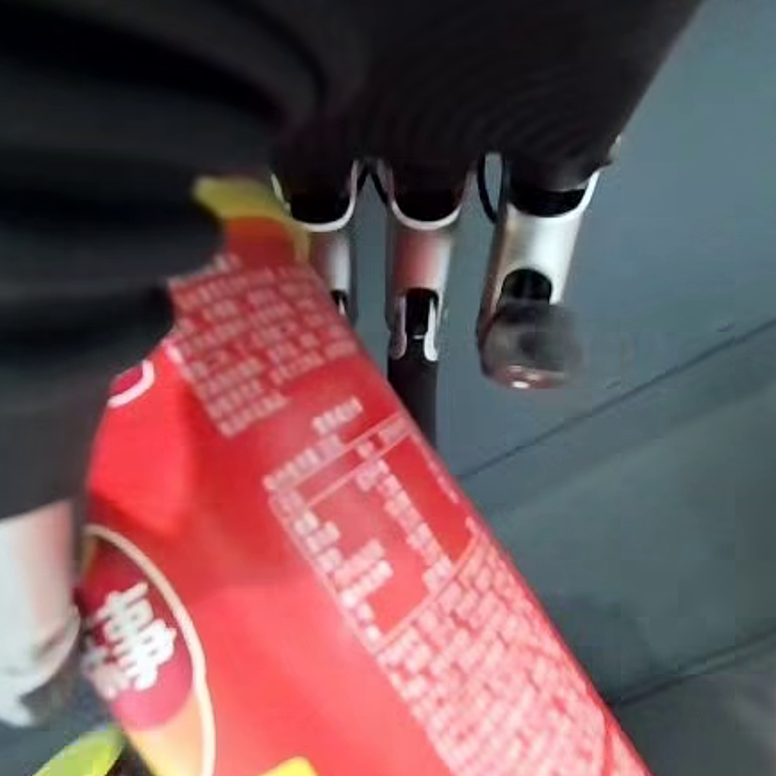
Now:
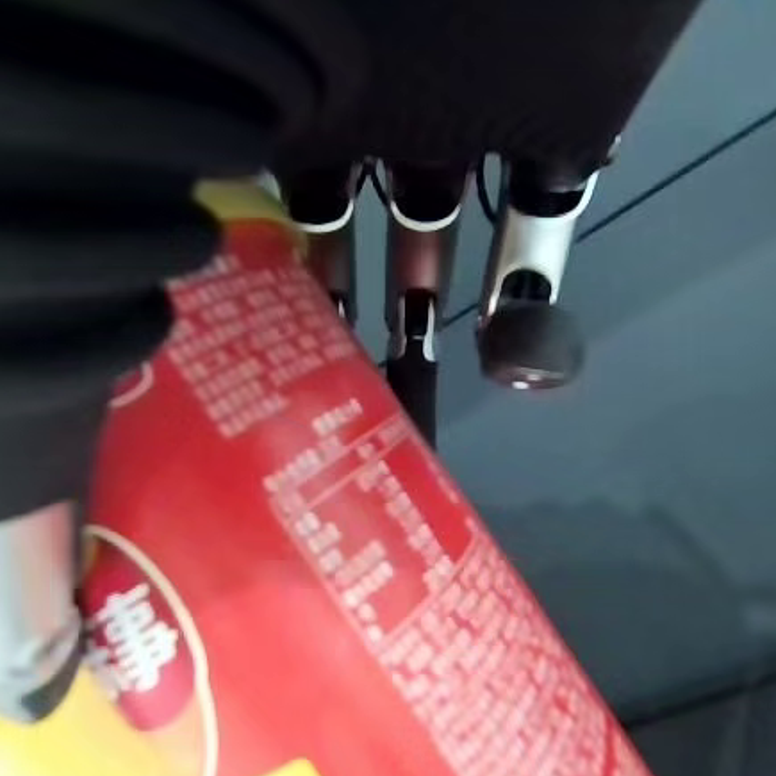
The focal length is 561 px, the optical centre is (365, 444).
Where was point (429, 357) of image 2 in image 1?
on the gripper
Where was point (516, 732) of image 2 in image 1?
moved
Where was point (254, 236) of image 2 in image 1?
on the gripper
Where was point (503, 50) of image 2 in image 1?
on the gripper
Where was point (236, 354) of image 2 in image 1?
moved
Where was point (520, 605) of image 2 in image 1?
on the gripper
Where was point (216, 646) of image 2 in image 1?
moved
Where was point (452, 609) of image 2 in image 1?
moved
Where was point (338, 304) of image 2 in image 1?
on the gripper
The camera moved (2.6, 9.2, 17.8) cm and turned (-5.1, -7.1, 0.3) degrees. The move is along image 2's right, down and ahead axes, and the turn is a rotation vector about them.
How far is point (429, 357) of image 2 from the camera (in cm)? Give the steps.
Match in image 1: it moves with the camera, so can't triangulate
Depth by eye ≈ 15.7 cm
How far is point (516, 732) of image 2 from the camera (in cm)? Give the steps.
Match in image 1: it moved, so can't triangulate
Depth by eye ≈ 8.9 cm
